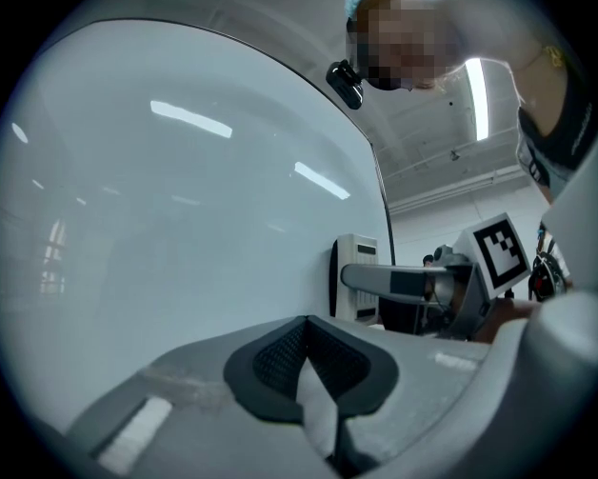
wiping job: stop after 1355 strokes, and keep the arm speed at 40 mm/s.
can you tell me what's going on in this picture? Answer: a fisheye view past a grey gripper with black jaws shows a big shiny white board, a second gripper-like device with a pale block by the board, and a person leaning in at the top right.
Work out how far the spot at (197, 229) is from the camera's viewpoint. I need it in meters. Answer: 0.114 m
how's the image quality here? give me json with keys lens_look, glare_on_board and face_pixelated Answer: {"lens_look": "fisheye with dark corners", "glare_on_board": true, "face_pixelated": true}
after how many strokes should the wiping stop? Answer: it should stop after 1355 strokes.
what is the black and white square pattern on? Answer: it's on a white panel attached to the gripper-like device on the right.
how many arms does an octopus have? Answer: eight arms
Distance of the whiteboard at (165, 232) from the lens? I need it in meters. Answer: 0.096 m
